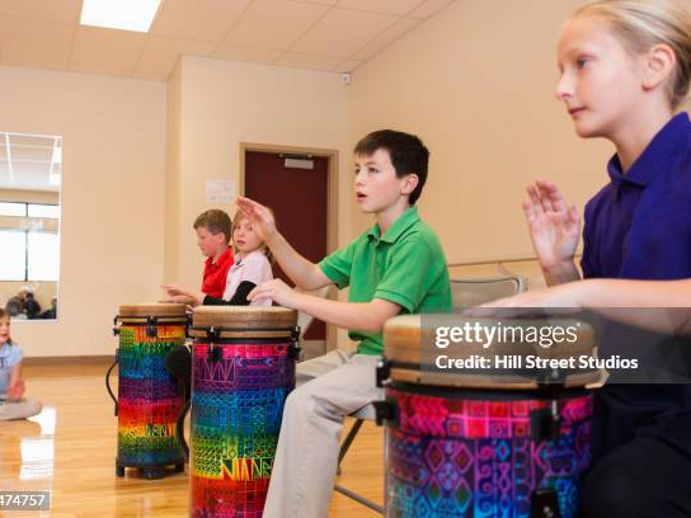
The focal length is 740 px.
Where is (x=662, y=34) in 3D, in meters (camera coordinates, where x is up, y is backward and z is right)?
(0.35, -1.14, 0.49)

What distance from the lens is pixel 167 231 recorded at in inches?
277

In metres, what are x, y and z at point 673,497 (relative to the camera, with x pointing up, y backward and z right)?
(-0.30, -0.93, 0.41)

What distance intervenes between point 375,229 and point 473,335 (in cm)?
117

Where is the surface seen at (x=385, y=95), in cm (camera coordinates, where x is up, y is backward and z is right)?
(134, -603, 33)

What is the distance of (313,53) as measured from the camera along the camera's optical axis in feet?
20.5

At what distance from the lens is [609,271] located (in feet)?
4.11

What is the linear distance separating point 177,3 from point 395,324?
467cm

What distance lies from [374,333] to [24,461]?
78.2 inches

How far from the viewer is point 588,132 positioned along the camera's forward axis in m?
1.20

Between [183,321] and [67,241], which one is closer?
[183,321]

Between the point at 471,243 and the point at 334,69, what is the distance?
8.93ft

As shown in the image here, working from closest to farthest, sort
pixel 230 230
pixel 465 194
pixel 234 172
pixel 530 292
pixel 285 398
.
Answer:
1. pixel 530 292
2. pixel 285 398
3. pixel 230 230
4. pixel 465 194
5. pixel 234 172

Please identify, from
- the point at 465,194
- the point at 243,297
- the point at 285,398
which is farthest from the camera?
the point at 465,194

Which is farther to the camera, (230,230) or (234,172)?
(234,172)

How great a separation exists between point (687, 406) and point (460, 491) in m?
0.36

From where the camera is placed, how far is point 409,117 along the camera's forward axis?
5540 mm

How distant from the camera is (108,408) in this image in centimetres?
453

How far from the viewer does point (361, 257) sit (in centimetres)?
217

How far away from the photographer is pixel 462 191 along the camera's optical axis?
4850 millimetres

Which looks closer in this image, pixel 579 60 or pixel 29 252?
pixel 579 60

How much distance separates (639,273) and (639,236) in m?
0.06

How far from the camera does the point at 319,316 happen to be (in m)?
1.85
